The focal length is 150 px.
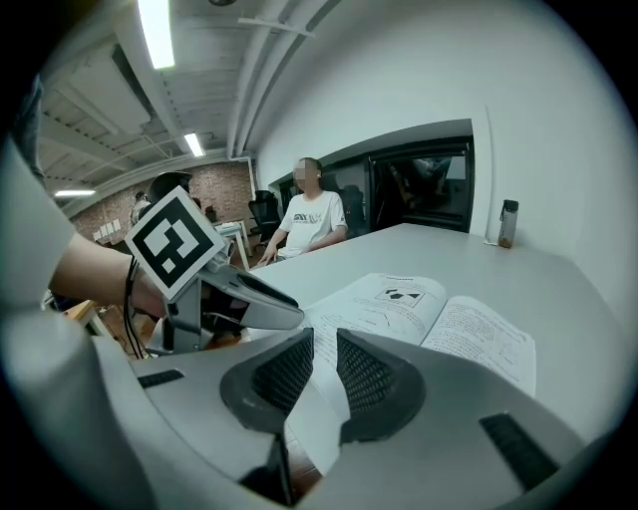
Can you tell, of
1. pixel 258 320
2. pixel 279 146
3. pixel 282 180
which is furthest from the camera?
pixel 282 180

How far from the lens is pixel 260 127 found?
243.6 cm

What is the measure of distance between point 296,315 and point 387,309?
0.135 meters

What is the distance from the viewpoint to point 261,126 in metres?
2.363

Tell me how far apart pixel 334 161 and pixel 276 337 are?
1900 mm

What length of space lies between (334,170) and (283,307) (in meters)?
1.937

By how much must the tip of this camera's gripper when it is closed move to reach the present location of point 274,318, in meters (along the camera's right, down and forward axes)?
(-0.046, 0.016, 0.050)

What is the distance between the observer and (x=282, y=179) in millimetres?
2576

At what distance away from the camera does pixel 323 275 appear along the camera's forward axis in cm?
38.5

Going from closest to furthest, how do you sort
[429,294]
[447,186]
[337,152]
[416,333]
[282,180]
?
[416,333] < [429,294] < [447,186] < [337,152] < [282,180]

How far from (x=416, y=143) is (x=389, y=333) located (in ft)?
4.373

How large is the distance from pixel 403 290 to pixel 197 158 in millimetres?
4877

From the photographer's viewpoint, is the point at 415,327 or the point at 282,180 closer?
the point at 415,327

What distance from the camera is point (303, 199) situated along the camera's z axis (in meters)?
1.138

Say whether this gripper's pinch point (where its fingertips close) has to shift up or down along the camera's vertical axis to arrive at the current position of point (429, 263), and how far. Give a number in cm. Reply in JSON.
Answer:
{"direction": "up", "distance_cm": 3.2}

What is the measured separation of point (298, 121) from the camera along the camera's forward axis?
1520mm

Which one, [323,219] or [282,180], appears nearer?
[323,219]

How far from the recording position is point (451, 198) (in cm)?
89.3

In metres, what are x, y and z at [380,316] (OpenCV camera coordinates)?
(0.084, 0.087, 0.202)

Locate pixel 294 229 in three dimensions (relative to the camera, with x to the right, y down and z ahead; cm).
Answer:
(-21.1, -20.5, 113.6)

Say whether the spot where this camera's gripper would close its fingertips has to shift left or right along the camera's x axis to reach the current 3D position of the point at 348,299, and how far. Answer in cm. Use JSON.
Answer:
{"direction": "right", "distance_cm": 5.7}

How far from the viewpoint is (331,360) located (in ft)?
0.522

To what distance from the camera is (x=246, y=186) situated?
11.995ft

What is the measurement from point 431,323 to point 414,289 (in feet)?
0.229

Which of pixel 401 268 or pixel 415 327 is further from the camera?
pixel 401 268

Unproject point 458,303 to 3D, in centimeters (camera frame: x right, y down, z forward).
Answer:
(22.7, 7.9, 19.5)

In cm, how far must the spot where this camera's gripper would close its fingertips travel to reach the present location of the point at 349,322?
12.4
